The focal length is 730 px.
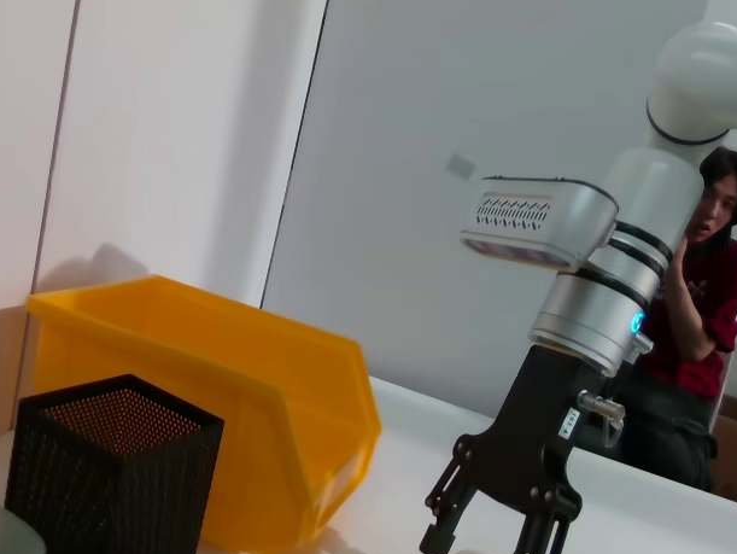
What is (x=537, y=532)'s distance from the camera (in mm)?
402

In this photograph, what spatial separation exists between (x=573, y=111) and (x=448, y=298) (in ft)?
0.803

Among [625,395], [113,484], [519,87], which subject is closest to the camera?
[113,484]

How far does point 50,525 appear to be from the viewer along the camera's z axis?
0.343m

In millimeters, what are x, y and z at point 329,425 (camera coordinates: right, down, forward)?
(-29, 111, 549)

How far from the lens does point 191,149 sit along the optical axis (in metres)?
0.666

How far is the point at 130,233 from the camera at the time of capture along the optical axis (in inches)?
24.38

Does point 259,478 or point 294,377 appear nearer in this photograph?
point 259,478

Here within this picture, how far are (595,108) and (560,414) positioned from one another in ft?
1.529

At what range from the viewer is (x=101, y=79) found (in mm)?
532

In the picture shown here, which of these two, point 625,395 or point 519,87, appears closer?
point 519,87

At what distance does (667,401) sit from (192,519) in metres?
1.796

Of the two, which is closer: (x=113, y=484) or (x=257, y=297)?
(x=113, y=484)

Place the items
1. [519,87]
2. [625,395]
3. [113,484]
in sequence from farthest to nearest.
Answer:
[625,395], [519,87], [113,484]

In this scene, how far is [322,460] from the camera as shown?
54.3 centimetres

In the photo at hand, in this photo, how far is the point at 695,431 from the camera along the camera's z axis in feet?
6.526

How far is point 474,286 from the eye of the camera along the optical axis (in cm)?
84.4

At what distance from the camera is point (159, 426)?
0.403 meters

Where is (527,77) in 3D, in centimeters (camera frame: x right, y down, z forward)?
(17.1, -21.4, 80.0)

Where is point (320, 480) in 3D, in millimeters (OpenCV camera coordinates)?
(-29, 124, 445)

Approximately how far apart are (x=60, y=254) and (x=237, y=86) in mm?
254

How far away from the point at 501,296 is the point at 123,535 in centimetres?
57.2

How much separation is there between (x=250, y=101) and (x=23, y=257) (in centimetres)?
30.7
